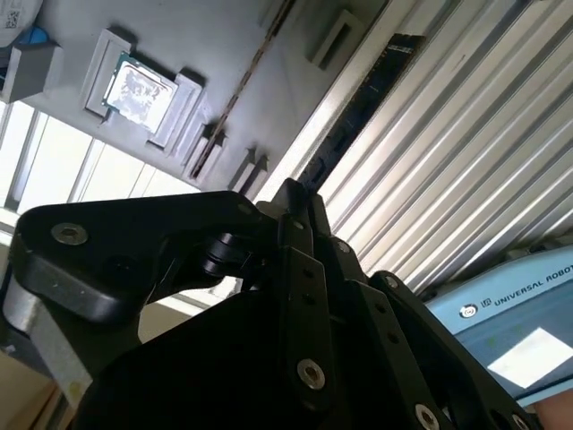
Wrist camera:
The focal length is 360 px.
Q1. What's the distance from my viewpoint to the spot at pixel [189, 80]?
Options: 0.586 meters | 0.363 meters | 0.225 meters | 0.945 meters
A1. 0.225 meters

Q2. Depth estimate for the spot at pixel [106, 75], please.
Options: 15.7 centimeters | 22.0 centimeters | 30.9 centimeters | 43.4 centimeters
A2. 22.0 centimeters

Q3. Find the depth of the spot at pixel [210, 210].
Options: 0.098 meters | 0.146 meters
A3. 0.098 meters

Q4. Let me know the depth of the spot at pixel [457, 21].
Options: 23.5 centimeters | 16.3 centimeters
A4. 23.5 centimeters

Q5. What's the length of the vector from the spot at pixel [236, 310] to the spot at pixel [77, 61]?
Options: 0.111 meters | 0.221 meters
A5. 0.221 meters

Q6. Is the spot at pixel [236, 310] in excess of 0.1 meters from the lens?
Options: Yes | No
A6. No

